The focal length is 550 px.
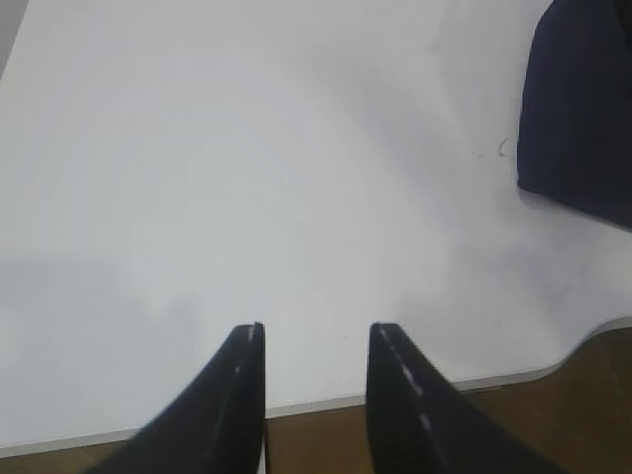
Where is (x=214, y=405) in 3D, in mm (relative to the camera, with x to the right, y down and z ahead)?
(-15, 25, 85)

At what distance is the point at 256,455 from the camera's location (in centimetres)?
10.8

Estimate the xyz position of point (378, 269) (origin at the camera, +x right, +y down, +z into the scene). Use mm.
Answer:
(44, 23, 394)

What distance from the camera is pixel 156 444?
75 millimetres

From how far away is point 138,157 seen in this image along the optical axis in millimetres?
469

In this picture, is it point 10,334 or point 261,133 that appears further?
point 261,133

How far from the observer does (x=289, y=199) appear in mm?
435

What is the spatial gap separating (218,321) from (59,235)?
15.0cm

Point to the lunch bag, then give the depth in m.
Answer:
(599,113), 0.364 m

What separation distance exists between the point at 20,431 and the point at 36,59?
1.250 feet

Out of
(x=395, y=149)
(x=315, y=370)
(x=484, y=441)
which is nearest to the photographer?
(x=484, y=441)

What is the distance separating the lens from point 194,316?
1.249 ft

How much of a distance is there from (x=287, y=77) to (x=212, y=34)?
0.108 m

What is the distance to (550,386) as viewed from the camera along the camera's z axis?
1.226 feet

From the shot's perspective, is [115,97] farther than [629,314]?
Yes

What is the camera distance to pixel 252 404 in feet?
0.331

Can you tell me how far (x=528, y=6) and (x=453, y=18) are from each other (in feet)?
0.250

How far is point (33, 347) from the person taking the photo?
0.373 meters
